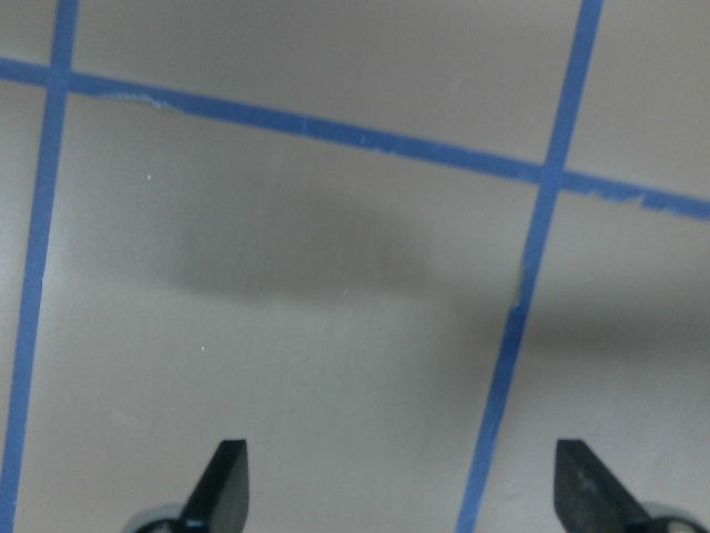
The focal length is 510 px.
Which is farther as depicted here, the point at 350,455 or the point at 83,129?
the point at 350,455

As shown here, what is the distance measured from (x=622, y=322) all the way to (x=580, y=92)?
0.121 metres

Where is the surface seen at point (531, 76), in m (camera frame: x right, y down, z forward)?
(0.086, -0.095, 0.256)

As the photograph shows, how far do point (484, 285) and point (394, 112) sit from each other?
100 millimetres

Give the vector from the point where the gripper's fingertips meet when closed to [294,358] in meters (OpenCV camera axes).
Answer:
(-0.046, -0.010, 0.109)

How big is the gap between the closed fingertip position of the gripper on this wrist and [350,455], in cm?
12.7

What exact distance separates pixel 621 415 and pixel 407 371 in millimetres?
120

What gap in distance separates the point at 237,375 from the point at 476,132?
0.176 meters

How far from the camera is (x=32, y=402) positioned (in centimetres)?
27.0

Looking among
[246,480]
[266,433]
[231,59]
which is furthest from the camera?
[266,433]

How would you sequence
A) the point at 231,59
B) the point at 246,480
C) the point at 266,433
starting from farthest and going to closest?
the point at 266,433
the point at 231,59
the point at 246,480

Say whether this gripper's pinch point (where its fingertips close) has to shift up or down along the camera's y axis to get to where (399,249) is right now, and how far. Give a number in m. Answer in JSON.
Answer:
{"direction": "up", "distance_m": 0.067}

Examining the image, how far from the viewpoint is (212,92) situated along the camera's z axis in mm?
254

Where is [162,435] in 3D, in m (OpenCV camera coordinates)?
(-0.106, 0.091, 0.274)

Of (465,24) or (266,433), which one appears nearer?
(465,24)

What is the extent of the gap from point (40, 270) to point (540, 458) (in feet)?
0.925

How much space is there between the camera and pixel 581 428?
27.8 cm

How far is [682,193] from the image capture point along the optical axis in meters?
0.264

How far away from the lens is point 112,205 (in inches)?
10.18

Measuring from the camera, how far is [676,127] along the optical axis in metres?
0.261

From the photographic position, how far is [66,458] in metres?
0.274

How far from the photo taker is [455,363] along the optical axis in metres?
0.272

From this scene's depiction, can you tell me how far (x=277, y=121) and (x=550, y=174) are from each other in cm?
14.0

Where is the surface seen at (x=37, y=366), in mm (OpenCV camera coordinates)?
(-169, 53, 268)

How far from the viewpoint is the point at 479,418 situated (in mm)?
276

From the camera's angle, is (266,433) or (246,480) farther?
(266,433)

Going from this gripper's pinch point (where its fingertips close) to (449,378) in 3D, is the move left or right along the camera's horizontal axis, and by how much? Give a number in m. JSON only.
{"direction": "right", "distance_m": 0.036}
